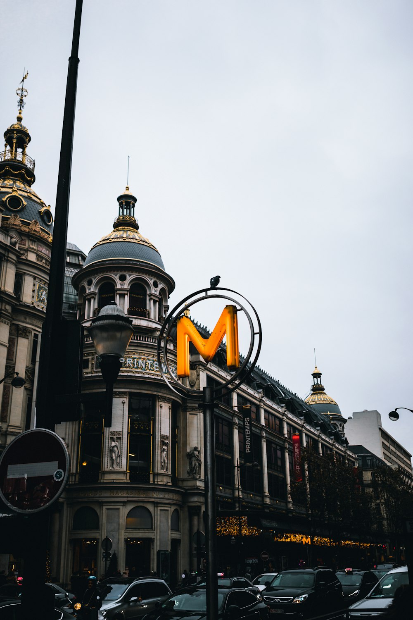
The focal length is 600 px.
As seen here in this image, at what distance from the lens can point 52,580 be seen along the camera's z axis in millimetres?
41625

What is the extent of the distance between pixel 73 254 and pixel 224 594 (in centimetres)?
6375

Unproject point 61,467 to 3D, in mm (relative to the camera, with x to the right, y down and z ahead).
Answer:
(-1299, 1406, 5328)

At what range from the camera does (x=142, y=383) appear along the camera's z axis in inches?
1865

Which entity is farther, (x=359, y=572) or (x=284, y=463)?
(x=284, y=463)

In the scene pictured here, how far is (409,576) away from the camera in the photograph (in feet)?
32.5

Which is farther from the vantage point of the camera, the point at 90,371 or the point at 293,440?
the point at 293,440

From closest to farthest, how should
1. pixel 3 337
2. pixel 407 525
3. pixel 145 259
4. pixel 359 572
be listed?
pixel 407 525 → pixel 359 572 → pixel 3 337 → pixel 145 259

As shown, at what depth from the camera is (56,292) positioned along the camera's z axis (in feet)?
22.4

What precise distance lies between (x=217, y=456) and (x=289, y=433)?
72.1 feet

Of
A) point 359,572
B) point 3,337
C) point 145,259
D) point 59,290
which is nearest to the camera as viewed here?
point 59,290

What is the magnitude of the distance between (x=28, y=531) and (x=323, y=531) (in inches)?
3067

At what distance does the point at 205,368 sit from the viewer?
2018 inches

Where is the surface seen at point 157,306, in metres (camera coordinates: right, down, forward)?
(-4.34, -0.27, 52.75)

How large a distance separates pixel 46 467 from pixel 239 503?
51.3m

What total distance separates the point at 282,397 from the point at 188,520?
88.9 ft

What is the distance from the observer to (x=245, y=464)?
176 ft

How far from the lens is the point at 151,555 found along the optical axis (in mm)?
43469

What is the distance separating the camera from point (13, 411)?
40.9 metres

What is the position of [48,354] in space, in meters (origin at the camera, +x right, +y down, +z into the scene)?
(-1.73, 0.49, 6.55)

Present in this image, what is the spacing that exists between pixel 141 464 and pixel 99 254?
1922 centimetres

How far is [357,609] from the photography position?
15203mm

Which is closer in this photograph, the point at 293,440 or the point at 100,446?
the point at 100,446
